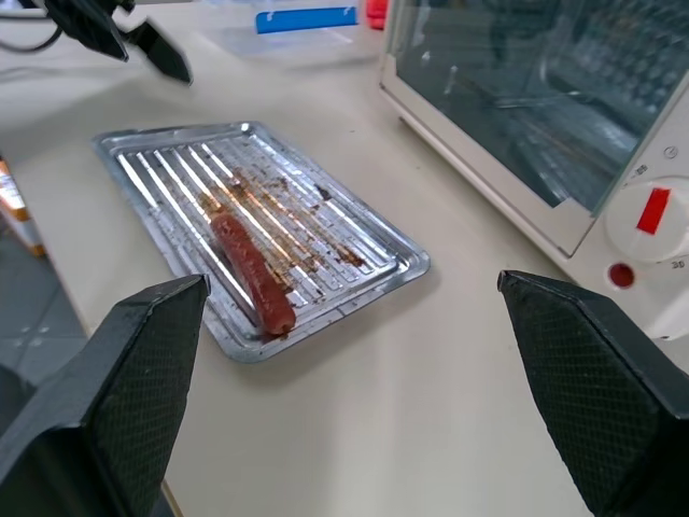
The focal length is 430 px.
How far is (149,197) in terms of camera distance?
294mm

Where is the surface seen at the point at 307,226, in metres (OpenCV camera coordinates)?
(-0.022, -0.022, 0.297)

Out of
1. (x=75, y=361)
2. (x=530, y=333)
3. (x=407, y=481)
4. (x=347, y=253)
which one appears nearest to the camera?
(x=75, y=361)

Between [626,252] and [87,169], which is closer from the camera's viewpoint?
[626,252]

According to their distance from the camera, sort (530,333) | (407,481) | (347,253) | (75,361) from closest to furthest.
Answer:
(75,361) → (530,333) → (407,481) → (347,253)

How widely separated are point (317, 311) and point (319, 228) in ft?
0.252

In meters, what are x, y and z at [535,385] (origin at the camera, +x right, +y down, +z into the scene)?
(0.040, 0.026, 0.086)

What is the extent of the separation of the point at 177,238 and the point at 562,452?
0.244 metres

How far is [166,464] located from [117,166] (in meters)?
0.290

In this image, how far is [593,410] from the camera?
67 millimetres

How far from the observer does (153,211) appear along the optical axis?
11.17 inches

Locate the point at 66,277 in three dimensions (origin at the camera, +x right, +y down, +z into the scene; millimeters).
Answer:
(-156, 11, 241)

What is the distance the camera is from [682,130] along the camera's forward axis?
0.206 meters

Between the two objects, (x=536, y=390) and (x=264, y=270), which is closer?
(x=536, y=390)

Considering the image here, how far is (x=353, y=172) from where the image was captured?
1.210 ft

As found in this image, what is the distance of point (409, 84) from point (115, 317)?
14.98 inches

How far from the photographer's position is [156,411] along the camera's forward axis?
71 millimetres

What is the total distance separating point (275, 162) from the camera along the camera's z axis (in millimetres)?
353

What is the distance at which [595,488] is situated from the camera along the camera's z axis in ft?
0.219

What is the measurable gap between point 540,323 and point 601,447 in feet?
0.083

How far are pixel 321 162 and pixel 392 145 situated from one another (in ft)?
0.264

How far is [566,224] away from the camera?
0.882ft

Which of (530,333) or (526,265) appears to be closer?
(530,333)
